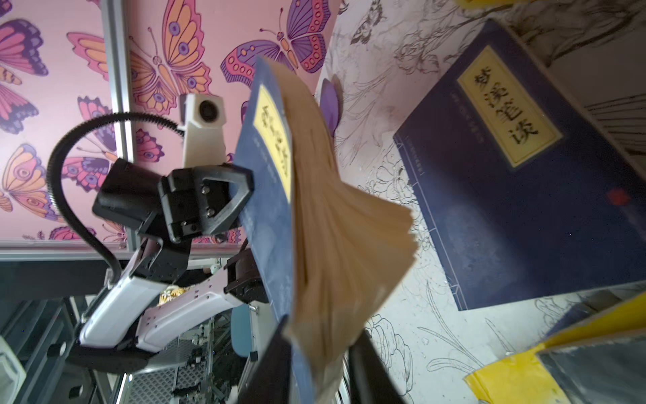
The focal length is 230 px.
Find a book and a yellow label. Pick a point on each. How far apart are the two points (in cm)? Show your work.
Book: pixel (530, 190), depth: about 15.1 cm
Yellow label: pixel (523, 131), depth: about 15.7 cm
Difference in the image plane: about 3.8 cm
Depth difference = 15.7 - 15.1 = 0.6 cm
Distance = sqrt(difference in the image plane^2 + depth difference^2) = sqrt(3.8^2 + 0.6^2) = 3.8 cm
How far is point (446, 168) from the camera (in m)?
0.21
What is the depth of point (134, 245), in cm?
66.9
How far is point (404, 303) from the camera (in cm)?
25.4
